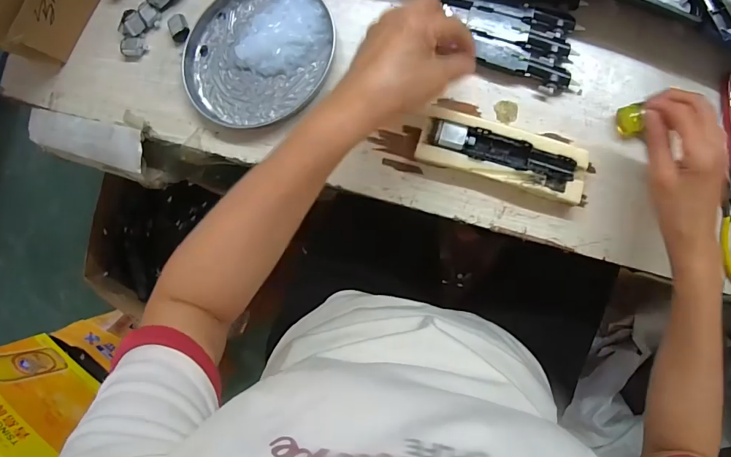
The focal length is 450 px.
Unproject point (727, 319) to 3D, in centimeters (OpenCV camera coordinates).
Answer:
(62.8, 17.1, 59.0)

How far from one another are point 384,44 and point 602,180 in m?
0.225

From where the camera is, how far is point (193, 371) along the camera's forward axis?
24.3 cm

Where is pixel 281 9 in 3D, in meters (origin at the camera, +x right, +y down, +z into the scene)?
(-0.080, -0.198, 0.372)

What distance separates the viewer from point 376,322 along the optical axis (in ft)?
1.325

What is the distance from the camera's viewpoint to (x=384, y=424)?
232mm

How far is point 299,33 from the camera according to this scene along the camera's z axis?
371mm

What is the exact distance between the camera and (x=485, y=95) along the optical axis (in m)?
0.363

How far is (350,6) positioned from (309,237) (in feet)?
0.975

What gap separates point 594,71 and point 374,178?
8.69 inches

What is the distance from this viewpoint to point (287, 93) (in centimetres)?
38.5

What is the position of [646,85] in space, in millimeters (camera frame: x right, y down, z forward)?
(257, -132, 341)

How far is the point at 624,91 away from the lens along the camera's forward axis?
342 millimetres

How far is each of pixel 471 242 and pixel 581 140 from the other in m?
0.262

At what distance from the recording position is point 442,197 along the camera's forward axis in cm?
36.6

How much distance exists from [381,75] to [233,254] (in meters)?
0.152

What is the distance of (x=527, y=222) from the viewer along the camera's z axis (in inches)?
14.12
